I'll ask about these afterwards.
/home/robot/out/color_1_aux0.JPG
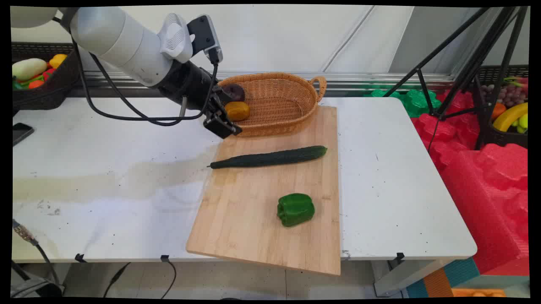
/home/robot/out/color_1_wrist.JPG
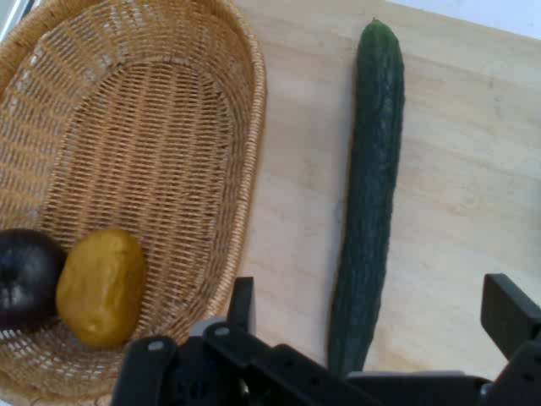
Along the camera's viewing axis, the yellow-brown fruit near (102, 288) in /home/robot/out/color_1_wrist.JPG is 38.6 centimetres out.
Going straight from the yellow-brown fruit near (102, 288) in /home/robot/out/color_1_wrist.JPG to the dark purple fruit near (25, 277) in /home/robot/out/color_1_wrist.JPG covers 6.1 centimetres.
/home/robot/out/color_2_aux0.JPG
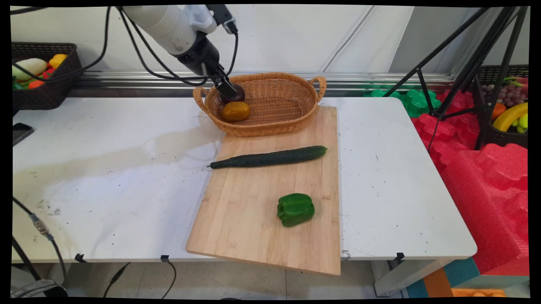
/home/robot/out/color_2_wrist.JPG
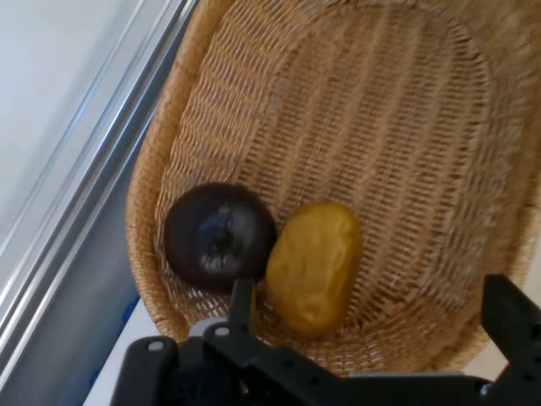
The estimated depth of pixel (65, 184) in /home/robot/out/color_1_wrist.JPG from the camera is 47.9 centimetres.
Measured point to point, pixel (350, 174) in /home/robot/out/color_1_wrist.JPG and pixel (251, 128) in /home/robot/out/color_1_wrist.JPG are 8.7 centimetres apart.
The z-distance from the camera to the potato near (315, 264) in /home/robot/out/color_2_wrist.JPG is 33.4 centimetres.
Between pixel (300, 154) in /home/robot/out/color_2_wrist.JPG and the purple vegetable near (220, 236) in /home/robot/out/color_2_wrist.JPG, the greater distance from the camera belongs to pixel (300, 154) in /home/robot/out/color_2_wrist.JPG.
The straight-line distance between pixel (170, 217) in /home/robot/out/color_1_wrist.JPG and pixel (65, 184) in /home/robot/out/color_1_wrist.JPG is 11.3 centimetres.
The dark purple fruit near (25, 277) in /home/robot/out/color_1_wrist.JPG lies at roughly 39.3 centimetres from the camera.
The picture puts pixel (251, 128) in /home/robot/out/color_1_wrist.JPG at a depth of 37.3 centimetres.
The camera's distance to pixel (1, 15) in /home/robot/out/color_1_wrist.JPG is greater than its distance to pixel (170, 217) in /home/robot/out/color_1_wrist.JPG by 9.5 centimetres.
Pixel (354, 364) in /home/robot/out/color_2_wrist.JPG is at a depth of 34.2 centimetres.
